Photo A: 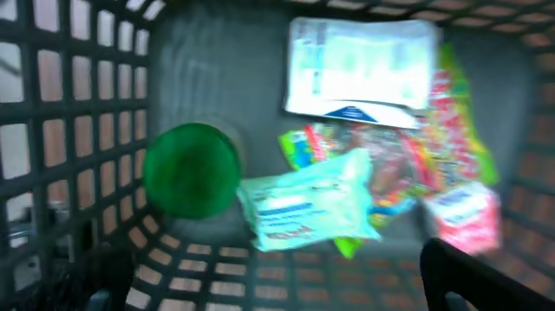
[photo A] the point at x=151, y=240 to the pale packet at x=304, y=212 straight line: 13.9cm
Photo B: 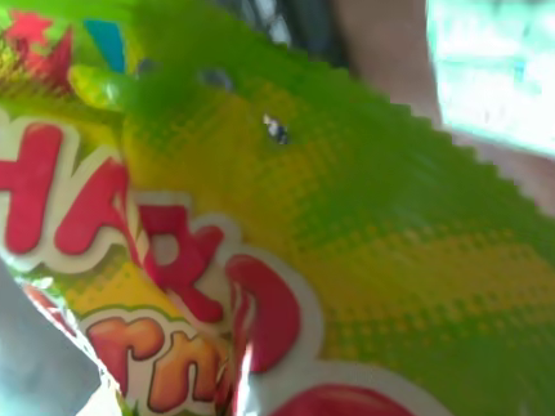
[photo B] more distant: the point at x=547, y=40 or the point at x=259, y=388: the point at x=547, y=40
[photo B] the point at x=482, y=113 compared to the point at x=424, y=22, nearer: the point at x=482, y=113
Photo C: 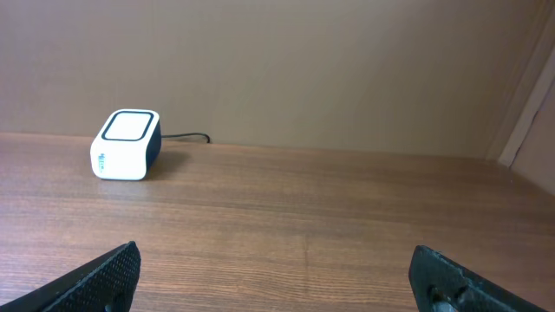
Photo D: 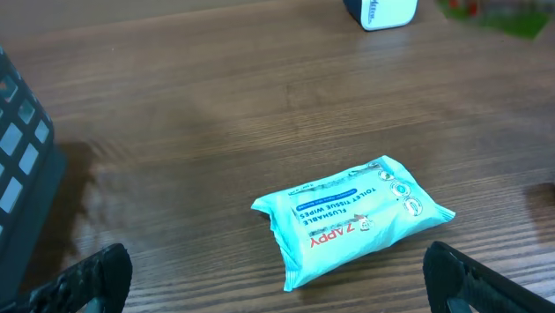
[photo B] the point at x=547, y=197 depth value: 25.8cm
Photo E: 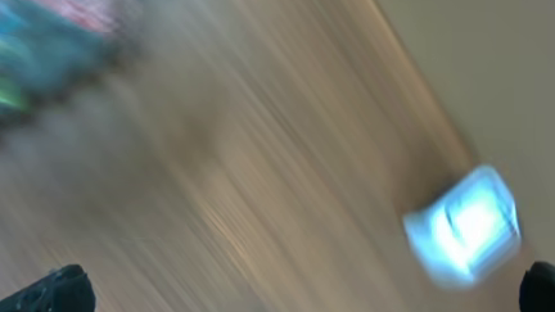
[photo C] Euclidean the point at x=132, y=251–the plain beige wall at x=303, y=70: 53.2cm
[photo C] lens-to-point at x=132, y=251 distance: 9.1cm
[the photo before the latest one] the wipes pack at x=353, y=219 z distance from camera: 20.1cm
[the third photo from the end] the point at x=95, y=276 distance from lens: 7.2cm
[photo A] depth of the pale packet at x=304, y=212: 25.2cm
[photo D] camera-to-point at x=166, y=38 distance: 47.7cm
